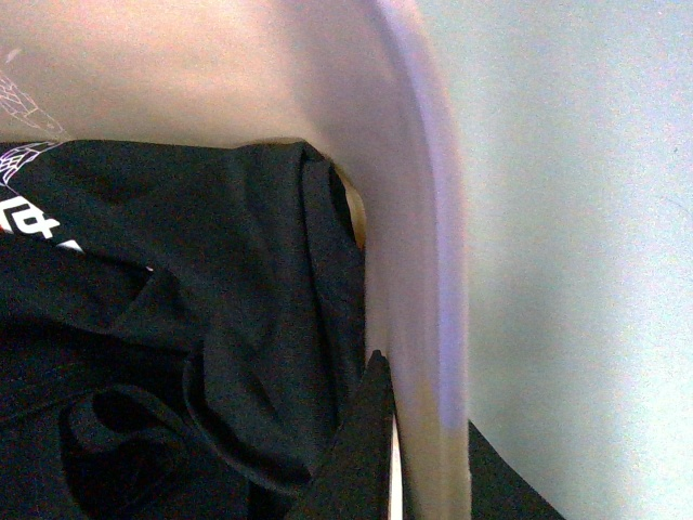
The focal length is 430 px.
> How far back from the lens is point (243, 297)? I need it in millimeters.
175 mm
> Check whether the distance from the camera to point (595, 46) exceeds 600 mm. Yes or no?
no
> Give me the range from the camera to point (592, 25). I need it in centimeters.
29.6 cm
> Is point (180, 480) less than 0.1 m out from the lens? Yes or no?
no
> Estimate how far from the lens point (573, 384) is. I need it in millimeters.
290 mm
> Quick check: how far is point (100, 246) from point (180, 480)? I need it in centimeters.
11.9 cm
